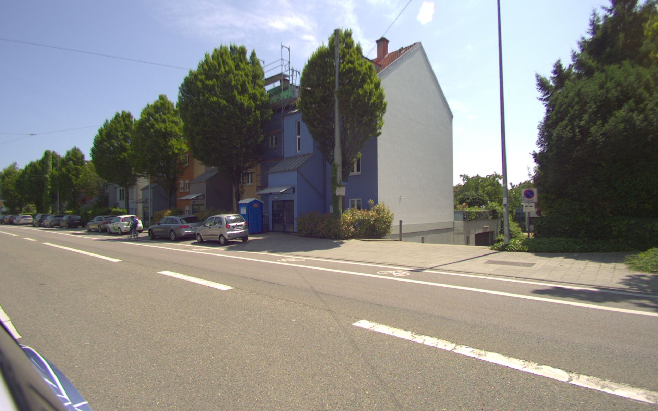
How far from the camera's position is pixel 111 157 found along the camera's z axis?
37.5 meters

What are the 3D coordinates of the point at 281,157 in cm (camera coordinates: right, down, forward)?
(-307, -332, 2471)

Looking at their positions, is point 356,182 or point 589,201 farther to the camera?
point 356,182

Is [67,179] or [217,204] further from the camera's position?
[67,179]

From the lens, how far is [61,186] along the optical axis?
5015 cm

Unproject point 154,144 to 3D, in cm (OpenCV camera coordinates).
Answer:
(-1522, -522, 3064)

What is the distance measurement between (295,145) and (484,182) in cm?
3538

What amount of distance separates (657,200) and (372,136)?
1292cm

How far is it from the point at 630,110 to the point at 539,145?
3.21 meters

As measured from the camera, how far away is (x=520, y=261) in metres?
10.1

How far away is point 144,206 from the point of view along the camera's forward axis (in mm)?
37595

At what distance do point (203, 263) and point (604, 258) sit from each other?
470 inches

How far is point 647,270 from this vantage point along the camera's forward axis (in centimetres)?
812

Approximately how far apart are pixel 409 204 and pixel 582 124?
454 inches

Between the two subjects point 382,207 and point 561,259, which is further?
point 382,207

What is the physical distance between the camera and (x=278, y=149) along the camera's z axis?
26.5 meters

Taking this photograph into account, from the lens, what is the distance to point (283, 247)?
16.0 metres

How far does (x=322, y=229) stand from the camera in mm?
17782

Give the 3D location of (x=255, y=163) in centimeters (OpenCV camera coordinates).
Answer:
(-564, -331, 2835)

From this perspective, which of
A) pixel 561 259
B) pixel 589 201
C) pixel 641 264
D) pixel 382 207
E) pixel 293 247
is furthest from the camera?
pixel 382 207

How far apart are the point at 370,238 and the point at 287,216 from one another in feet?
24.6

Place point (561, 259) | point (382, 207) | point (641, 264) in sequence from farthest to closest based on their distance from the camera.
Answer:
1. point (382, 207)
2. point (561, 259)
3. point (641, 264)

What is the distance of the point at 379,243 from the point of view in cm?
1705
